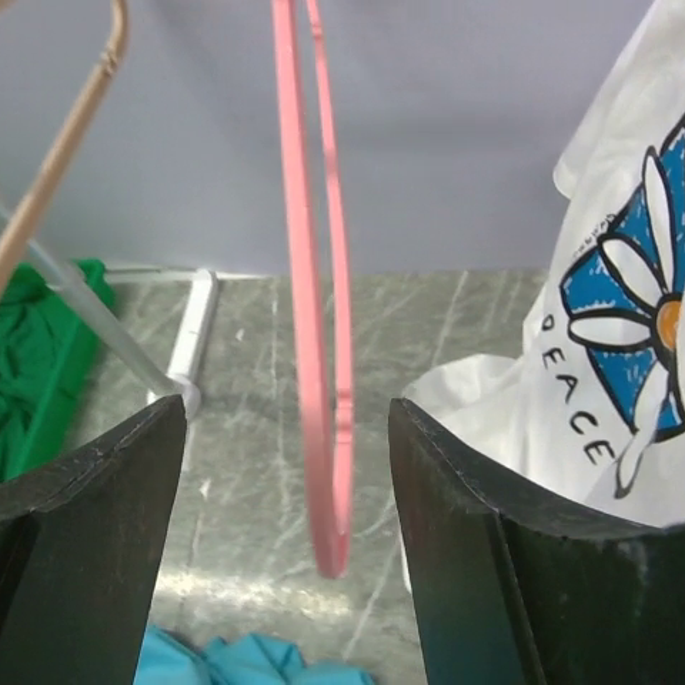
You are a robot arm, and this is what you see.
the cloth at (x=259, y=660) distance along gripper axis: 1.5cm.
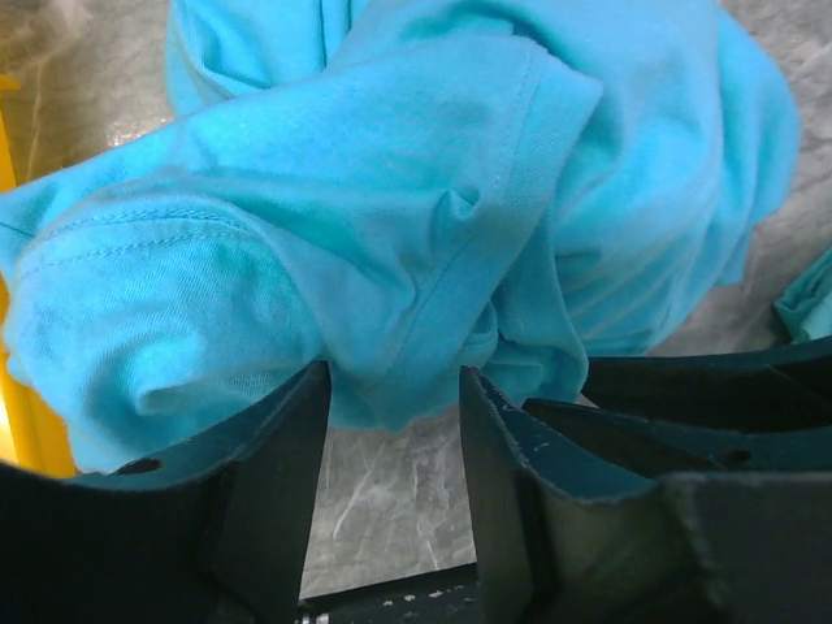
the cloth at (x=403, y=191) distance along gripper axis: 3.2cm.
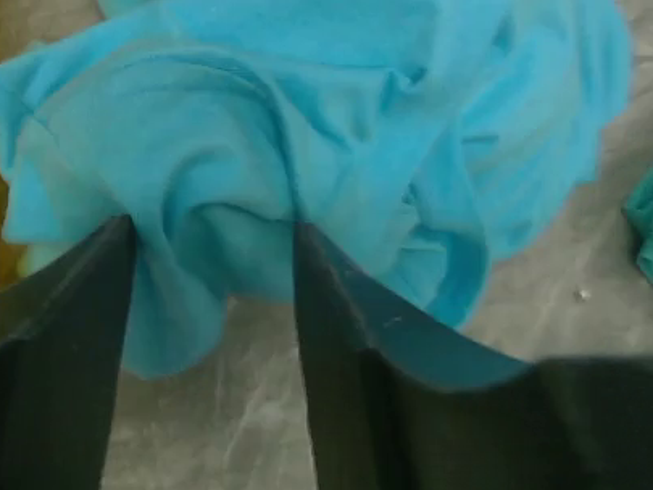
the cloth at (x=366, y=49) distance along gripper axis: 7.3cm.
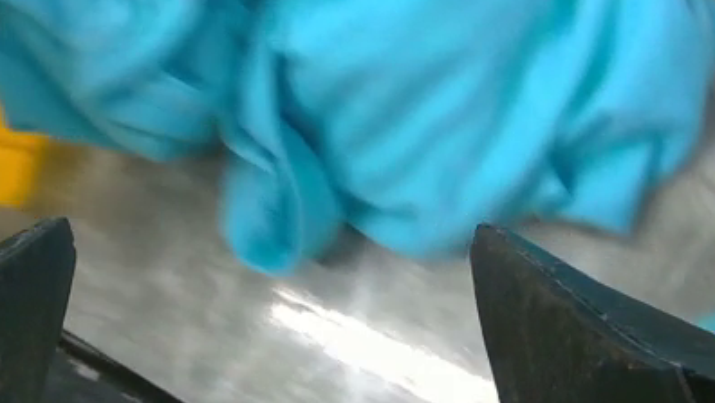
the cloth at (x=434, y=17) distance along gripper axis: 10.5cm.
